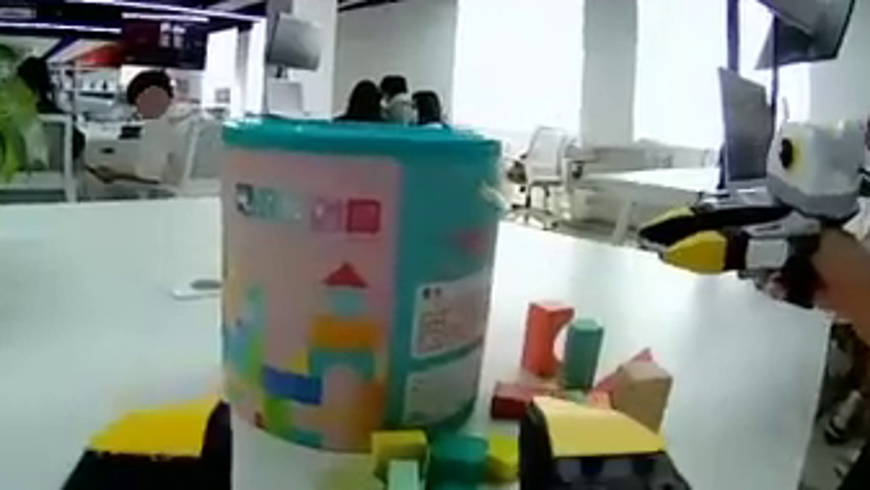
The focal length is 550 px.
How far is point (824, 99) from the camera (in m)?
3.21
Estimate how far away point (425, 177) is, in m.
0.30
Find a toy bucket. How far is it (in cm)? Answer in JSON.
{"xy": [358, 226], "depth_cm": 30.0}
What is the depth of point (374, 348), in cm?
30.8
